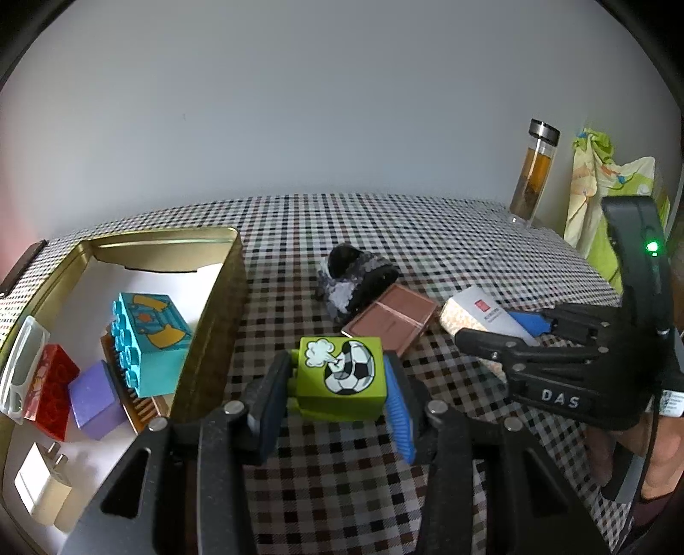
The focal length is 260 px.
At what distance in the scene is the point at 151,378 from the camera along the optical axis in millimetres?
100

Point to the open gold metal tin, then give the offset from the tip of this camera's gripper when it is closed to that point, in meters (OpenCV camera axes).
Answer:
(222, 299), offset (-0.066, -0.030, 0.015)

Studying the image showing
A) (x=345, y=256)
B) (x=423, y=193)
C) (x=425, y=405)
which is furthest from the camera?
(x=423, y=193)

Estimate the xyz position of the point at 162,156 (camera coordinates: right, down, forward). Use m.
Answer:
(-0.257, -0.201, 0.289)

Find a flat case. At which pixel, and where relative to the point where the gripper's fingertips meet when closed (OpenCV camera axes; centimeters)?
(391, 318), offset (3.8, -1.6, 4.1)

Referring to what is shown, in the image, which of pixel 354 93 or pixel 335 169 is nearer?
pixel 354 93

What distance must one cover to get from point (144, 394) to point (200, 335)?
0.047 meters

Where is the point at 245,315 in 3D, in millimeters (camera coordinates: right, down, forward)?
(-67, 18, 187)

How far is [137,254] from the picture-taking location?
189mm

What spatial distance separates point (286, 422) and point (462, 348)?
0.123m

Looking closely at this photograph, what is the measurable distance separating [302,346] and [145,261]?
0.187m

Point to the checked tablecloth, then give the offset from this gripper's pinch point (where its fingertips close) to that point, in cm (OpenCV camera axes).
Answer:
(428, 239), offset (11.3, -9.7, 16.7)

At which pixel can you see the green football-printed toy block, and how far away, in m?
(342, 376), 0.105 m

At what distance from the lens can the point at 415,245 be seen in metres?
0.283

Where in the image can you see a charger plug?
(43, 491)

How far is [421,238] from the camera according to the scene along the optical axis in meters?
0.298

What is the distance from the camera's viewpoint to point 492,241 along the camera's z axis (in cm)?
32.0

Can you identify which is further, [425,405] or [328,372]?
[328,372]

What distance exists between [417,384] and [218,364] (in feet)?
0.349

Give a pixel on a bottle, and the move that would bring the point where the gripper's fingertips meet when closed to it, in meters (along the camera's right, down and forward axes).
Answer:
(535, 171), offset (0.362, -0.251, 0.201)

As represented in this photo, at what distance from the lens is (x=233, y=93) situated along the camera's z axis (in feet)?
0.853

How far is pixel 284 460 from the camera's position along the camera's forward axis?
0.112 m

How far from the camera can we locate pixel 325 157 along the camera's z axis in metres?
0.355
